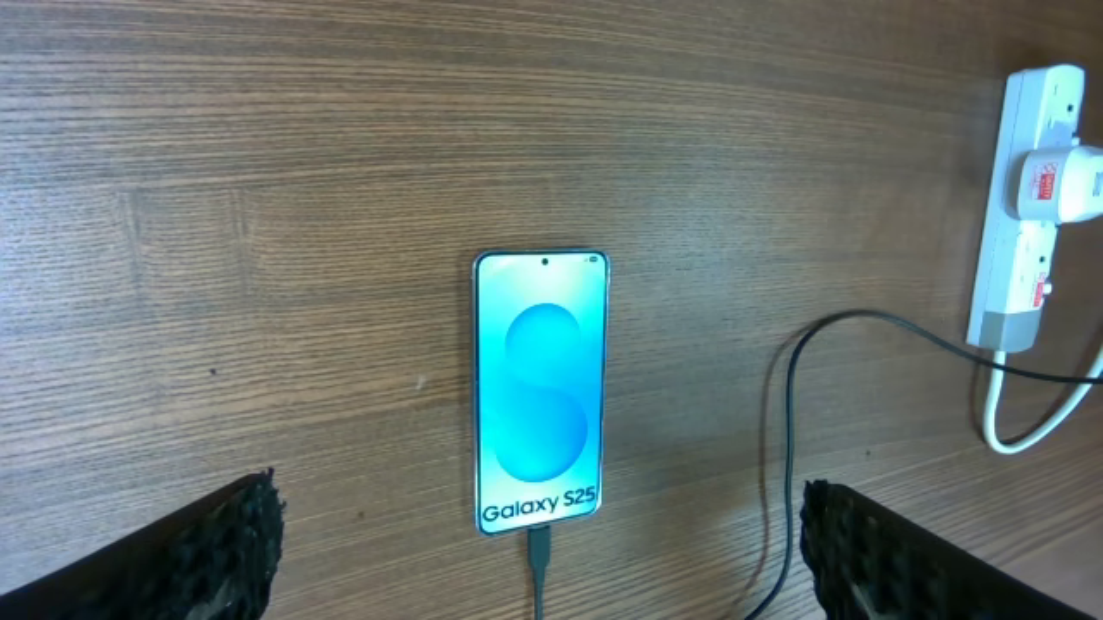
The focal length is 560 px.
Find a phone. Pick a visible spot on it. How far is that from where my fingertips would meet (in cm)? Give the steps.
Where the fingertips would meet: pixel (547, 510), depth ≈ 9.5 cm
Phone: pixel (542, 290), depth ≈ 27.3 cm
Ahead = object depth - fingertip depth = 27.3 - 9.5 = 17.8 cm
Right of the fingertips ≈ -0.4 cm
Down from the fingertips ≈ -4.5 cm
Distance = √(ahead² + right² + down²) = √(17.8² + (-0.4)² + (-4.5)²) = 18.4 cm
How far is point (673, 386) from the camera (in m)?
0.327
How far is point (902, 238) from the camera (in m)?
0.386
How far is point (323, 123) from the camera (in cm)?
23.0
